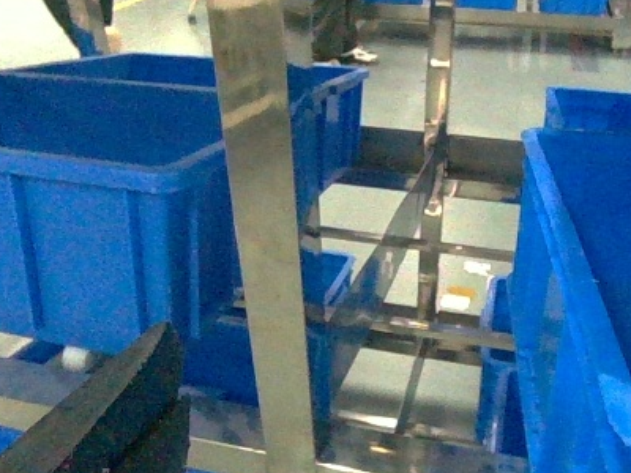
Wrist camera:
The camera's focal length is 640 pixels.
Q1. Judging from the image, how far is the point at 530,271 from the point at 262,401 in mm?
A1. Around 221 mm

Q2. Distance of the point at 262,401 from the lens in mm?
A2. Around 436 mm

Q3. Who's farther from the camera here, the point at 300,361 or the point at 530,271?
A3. The point at 530,271

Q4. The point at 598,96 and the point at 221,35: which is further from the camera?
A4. The point at 598,96

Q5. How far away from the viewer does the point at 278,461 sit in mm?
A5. Around 468 mm

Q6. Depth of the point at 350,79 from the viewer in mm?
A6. Around 967 mm

